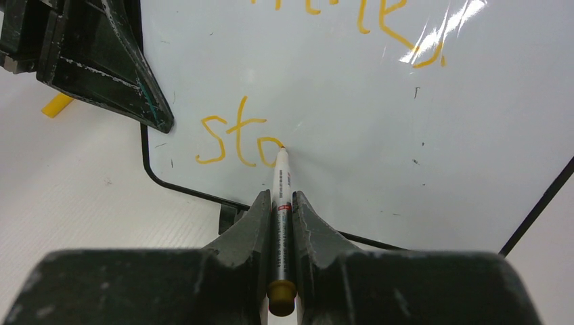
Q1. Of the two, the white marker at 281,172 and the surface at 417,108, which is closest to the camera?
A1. white marker at 281,172

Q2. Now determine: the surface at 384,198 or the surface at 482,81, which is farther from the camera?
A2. surface at 384,198

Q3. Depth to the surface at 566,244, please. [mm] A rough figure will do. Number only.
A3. 290

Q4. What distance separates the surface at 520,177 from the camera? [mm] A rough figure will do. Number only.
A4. 199

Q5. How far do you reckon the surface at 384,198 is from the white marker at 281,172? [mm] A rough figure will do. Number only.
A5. 105

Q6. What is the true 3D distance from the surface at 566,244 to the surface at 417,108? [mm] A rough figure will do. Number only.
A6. 246

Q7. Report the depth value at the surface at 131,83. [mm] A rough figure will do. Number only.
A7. 210

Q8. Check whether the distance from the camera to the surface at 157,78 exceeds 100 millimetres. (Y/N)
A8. Y

